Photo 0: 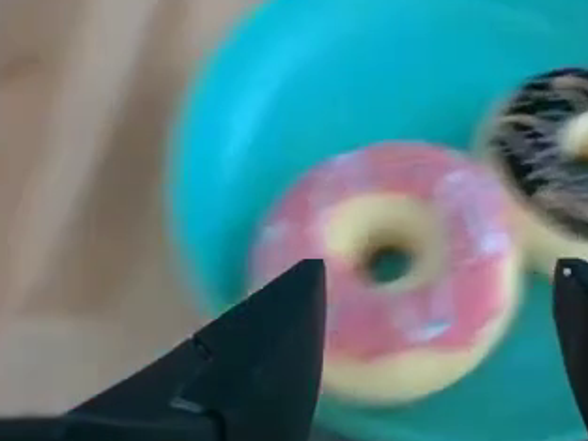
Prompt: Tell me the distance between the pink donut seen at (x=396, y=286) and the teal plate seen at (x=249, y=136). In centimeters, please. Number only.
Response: 9.1

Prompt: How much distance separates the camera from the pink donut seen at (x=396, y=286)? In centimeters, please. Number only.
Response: 17.3

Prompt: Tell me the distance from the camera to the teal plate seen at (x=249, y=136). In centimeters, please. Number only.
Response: 23.5

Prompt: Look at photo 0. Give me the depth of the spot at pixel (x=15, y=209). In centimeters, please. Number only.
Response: 24.1

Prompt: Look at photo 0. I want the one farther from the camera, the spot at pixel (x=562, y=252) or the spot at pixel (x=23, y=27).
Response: spot at pixel (x=23, y=27)

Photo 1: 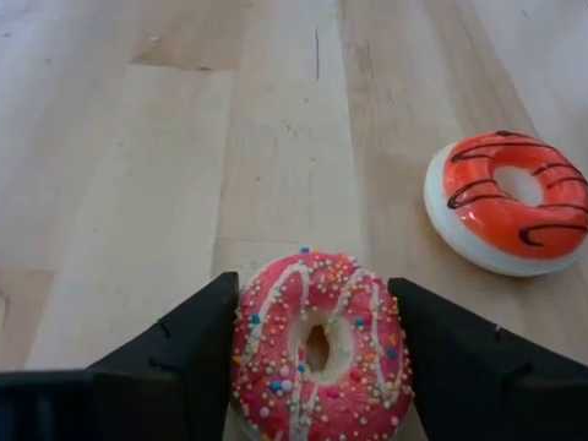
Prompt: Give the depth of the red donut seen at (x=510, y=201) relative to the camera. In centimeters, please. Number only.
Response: 11.4

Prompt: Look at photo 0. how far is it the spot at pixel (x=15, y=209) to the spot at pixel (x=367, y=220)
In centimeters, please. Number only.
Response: 13.3

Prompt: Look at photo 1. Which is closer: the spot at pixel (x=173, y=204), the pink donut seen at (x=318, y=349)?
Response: pink donut seen at (x=318, y=349)

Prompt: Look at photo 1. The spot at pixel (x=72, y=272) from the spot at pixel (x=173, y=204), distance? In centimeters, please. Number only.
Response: 3.5

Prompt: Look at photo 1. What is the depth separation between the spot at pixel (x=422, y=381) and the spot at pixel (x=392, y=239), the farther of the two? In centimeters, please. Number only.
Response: 4.2

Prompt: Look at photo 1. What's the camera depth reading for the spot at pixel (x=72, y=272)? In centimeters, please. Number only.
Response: 10.9

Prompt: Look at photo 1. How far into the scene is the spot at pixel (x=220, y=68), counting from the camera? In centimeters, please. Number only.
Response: 16.1

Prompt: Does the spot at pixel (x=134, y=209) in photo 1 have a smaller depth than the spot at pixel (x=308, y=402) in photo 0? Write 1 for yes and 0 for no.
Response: 0

